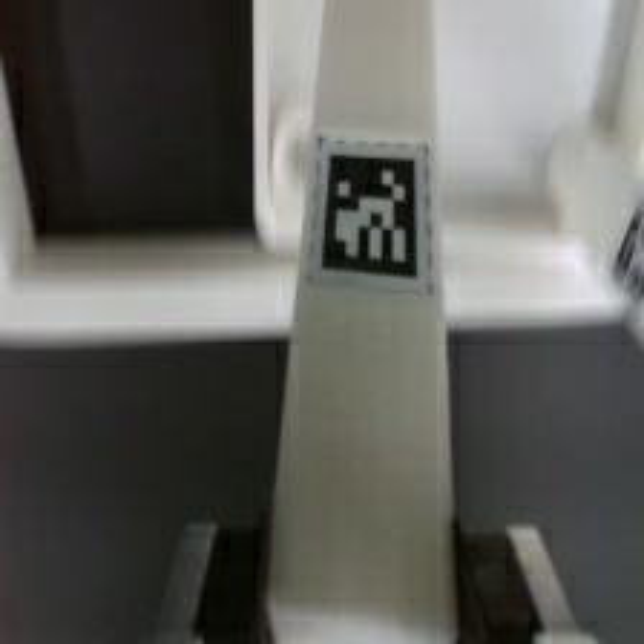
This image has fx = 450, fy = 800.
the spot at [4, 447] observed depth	305 mm
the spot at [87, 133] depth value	249 mm
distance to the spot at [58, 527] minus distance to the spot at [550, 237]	60 mm
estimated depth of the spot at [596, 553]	379 mm
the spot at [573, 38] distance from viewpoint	251 mm
